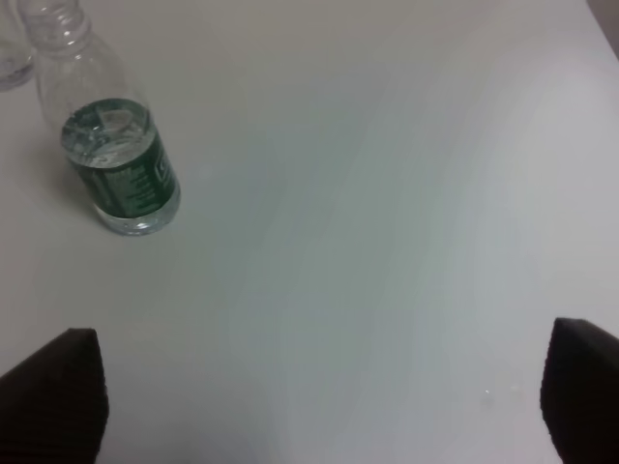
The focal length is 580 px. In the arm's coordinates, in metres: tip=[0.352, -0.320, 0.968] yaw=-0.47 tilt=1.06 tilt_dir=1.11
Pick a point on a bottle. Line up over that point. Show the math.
Bottle: pixel (98, 113)
Going straight down, the gripper lands: below the picture
Gap right in the picture ≈ -0.123 m
Gap up in the picture ≈ 0.209 m
Picture right, in the arm's axes = (cos(yaw), sin(yaw)) = (cos(-0.47), sin(-0.47)) = (0.892, -0.453)
Picture up, in the arm's axes = (-sin(yaw), cos(yaw)) = (0.453, 0.892)
Move = gap right × picture right + gap up × picture up = -0.123 × (0.892, -0.453) + 0.209 × (0.453, 0.892) = (-0.015, 0.242) m
New position = tip + move = (0.352, -0.320) + (-0.015, 0.242) = (0.337, -0.078) m
Distance to move = √((-0.015)² + 0.242²) = 0.242 m
Lined up before moving (within 0.02 m)? 0.242 ≥ 0.02, so no
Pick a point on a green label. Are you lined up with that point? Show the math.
Green label: pixel (132, 188)
Going straight down, the gripper lands: below the picture
Gap right in the picture ≈ -0.116 m
Gap up in the picture ≈ 0.198 m
Picture right, in the arm's axes = (cos(yaw), sin(yaw)) = (cos(-0.47), sin(-0.47)) = (0.892, -0.453)
Picture up, in the arm's axes = (-sin(yaw), cos(yaw)) = (0.453, 0.892)
Move = gap right × picture right + gap up × picture up = -0.116 × (0.892, -0.453) + 0.198 × (0.453, 0.892) = (-0.014, 0.229) m
New position = tip + move = (0.352, -0.320) + (-0.014, 0.229) = (0.338, -0.091) m
Distance to move = √((-0.014)² + 0.229²) = 0.229 m
Lined up (within 0.02 m)? 0.229 ≥ 0.02, so no
